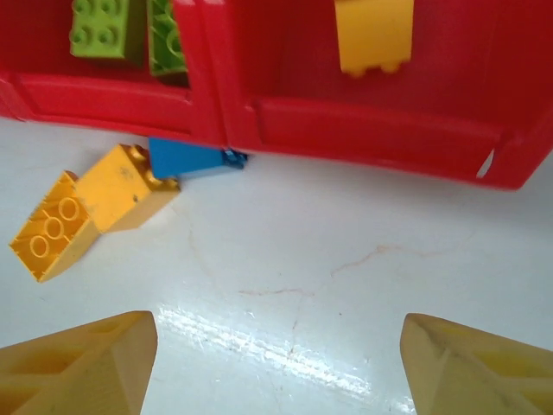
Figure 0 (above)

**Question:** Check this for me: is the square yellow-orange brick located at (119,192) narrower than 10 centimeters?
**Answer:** Yes

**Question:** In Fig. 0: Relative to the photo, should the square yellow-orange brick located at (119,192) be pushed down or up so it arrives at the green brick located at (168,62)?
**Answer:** up

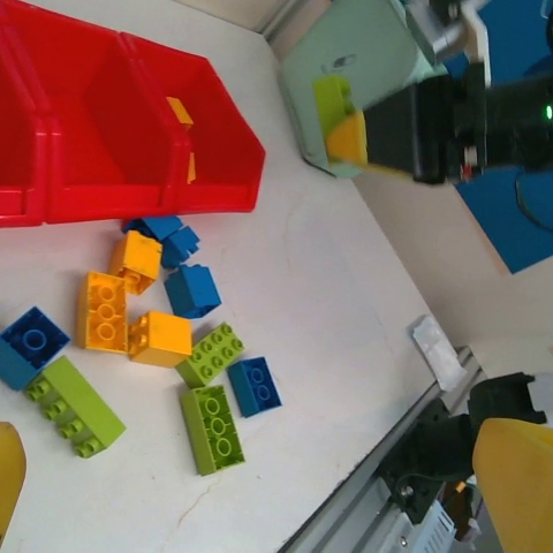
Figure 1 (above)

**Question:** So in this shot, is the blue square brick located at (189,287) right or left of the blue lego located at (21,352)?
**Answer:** right

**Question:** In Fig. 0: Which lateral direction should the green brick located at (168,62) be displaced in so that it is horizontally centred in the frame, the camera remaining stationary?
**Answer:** right

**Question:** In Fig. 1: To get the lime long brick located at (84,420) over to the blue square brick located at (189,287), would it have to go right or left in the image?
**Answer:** right

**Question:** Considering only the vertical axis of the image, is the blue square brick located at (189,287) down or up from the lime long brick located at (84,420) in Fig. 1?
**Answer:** up

